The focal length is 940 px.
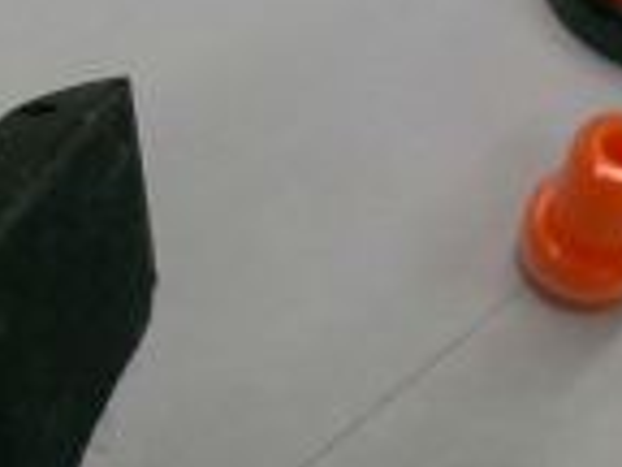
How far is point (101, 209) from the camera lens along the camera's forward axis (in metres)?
0.100

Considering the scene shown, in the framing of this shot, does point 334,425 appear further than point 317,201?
No

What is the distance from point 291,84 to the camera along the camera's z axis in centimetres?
20.8

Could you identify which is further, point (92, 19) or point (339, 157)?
point (92, 19)

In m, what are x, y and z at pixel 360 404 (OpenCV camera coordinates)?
(0.009, 0.031, 0.169)

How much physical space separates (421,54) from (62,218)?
0.446ft

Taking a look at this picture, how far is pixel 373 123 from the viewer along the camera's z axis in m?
0.202

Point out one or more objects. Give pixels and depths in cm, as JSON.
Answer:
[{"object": "peg", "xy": [598, 209], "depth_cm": 15.8}]

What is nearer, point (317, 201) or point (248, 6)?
point (317, 201)

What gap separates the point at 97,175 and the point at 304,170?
100mm

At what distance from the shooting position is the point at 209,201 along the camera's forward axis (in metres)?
0.193

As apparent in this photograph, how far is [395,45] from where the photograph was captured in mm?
213

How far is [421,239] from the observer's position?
0.612 ft

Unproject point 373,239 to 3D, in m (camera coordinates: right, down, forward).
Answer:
(0.013, 0.001, 0.187)

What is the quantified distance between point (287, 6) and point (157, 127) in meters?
0.044

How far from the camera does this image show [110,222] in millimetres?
101

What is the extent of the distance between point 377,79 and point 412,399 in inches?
2.96

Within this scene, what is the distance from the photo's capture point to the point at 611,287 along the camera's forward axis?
169 millimetres
